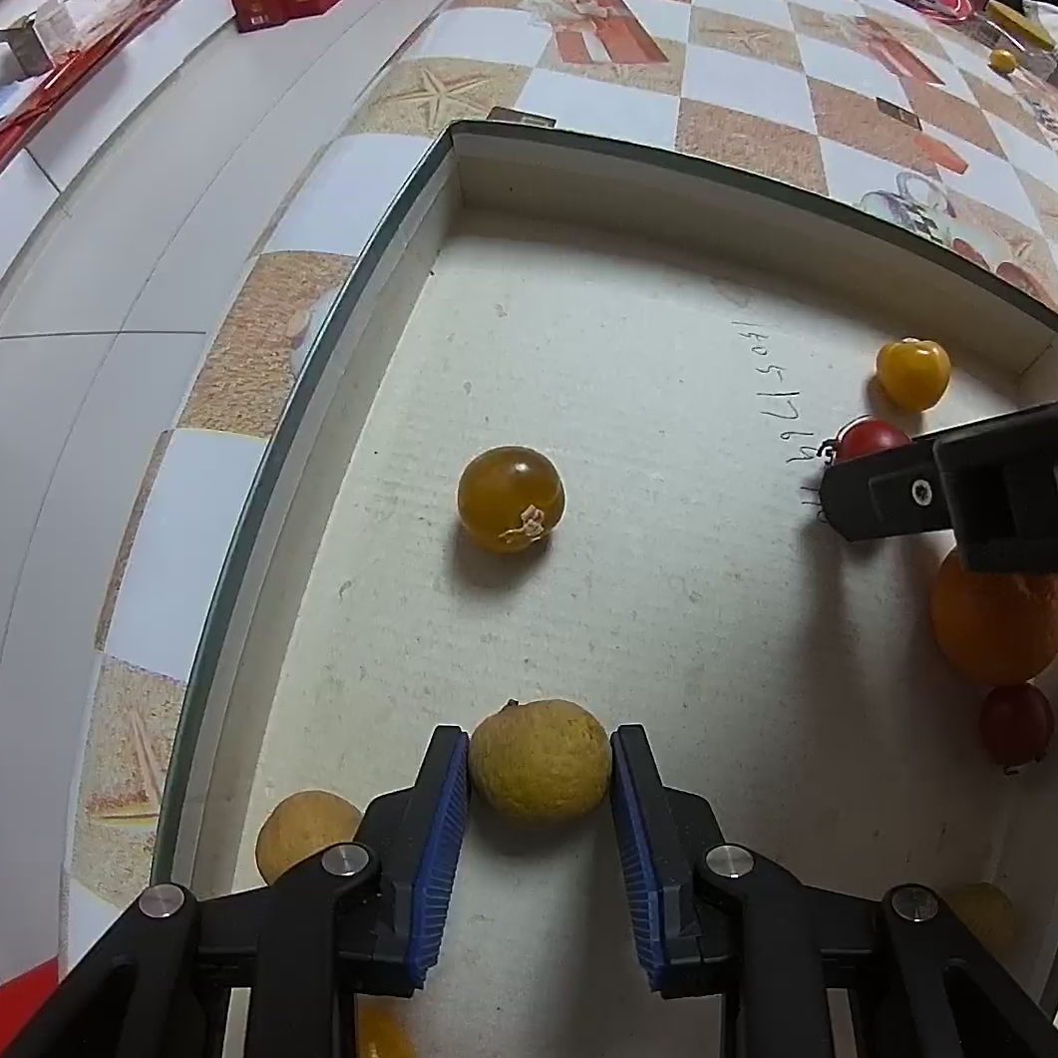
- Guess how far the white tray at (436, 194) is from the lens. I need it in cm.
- 14.8 centimetres
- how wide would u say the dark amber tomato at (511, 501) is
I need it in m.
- 0.023 metres
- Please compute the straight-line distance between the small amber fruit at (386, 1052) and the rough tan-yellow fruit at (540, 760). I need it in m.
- 0.079 metres
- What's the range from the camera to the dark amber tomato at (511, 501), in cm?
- 12.5 centimetres
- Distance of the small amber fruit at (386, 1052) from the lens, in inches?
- 4.0 inches
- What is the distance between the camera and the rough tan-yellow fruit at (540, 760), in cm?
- 10.6 centimetres
